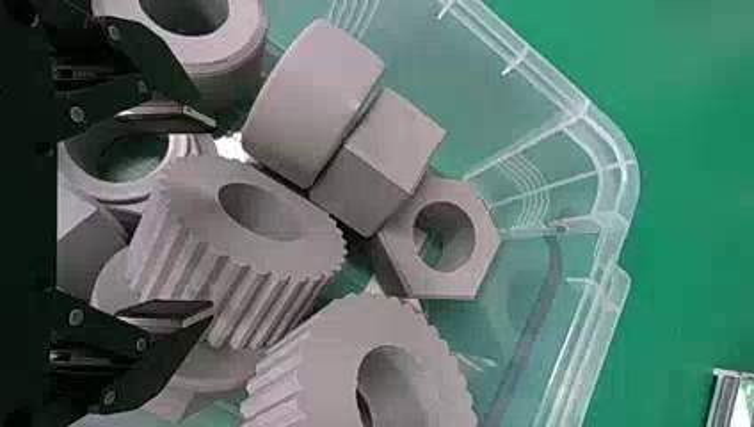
The actual length of the gray block at column 370, row 180 is close to 0.083 m.
The gray block at column 370, row 180 has a width of 0.047 m.
